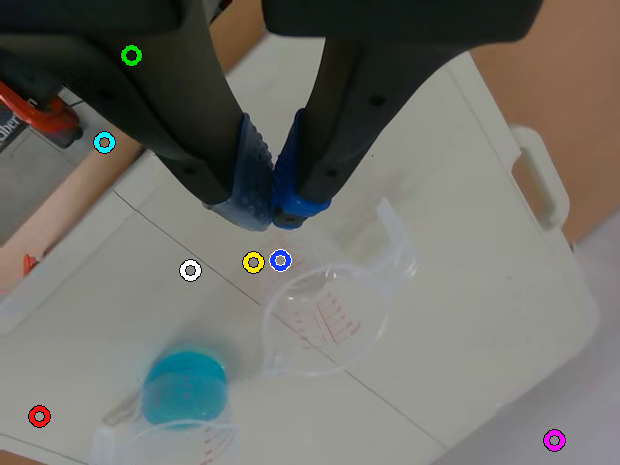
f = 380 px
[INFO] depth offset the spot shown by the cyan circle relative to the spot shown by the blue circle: 15 centimetres
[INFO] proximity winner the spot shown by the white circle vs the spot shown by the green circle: the spot shown by the green circle
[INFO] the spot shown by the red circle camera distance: 35 centimetres
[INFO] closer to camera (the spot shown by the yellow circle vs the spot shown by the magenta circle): the spot shown by the yellow circle
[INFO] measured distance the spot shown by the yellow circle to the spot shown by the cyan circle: 28 centimetres
